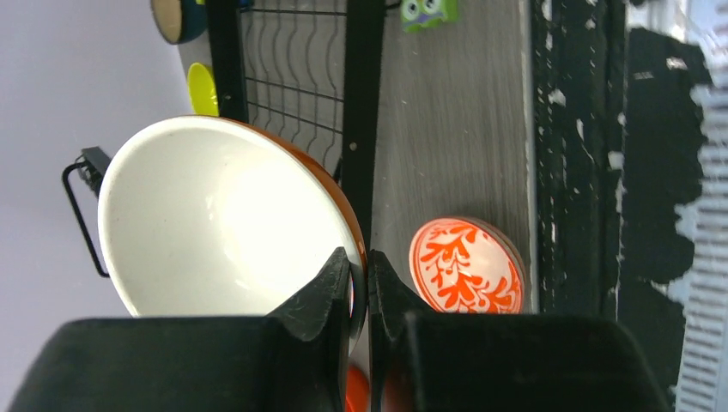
Need to know the nearer one: the spot at pixel (122, 251) or the spot at pixel (609, 161).
spot at pixel (122, 251)
Work out how far the spot at pixel (241, 203) is from the camera's viewpoint. In mm, please. Digits only.
178
depth from camera for the spot at pixel (99, 158)
In mm, please. Digits only.
447
In this picture, how far from the camera is the spot at pixel (39, 203) in mm? Digits only.
652
